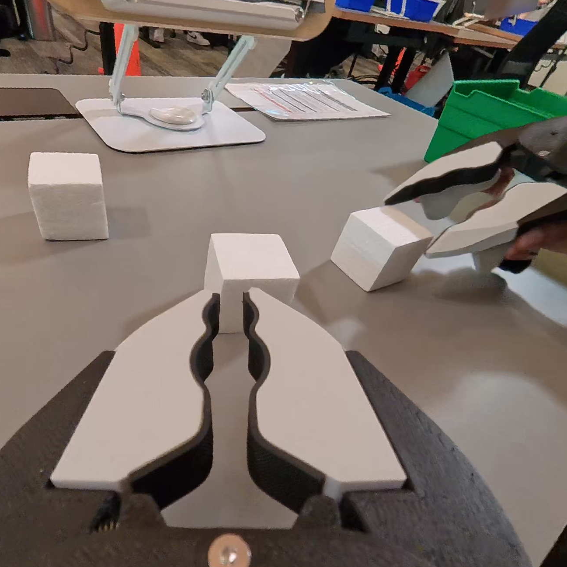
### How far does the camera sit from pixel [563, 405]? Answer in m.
It's 0.269 m away.

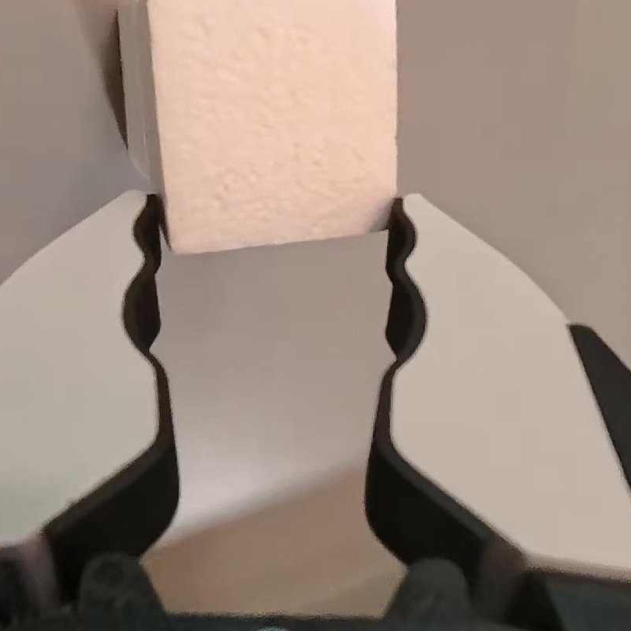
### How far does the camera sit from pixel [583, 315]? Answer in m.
It's 0.329 m away.

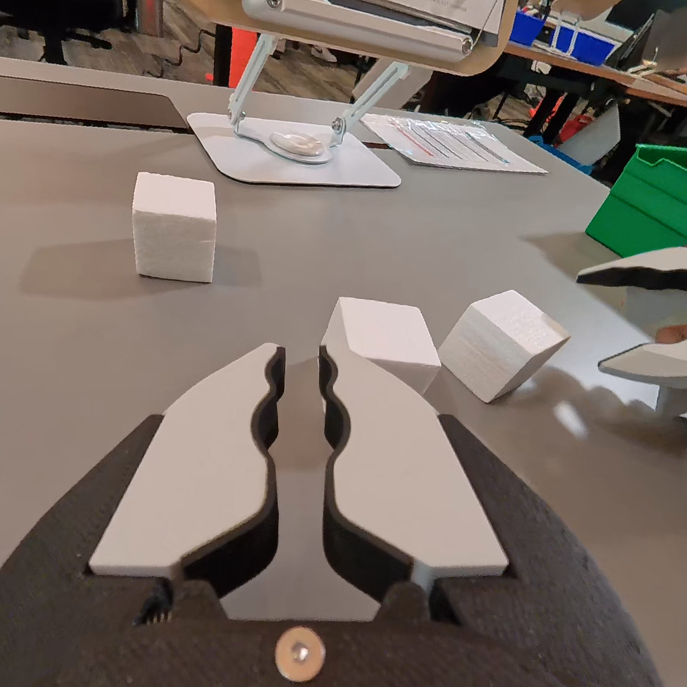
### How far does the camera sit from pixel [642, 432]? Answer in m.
It's 0.305 m away.

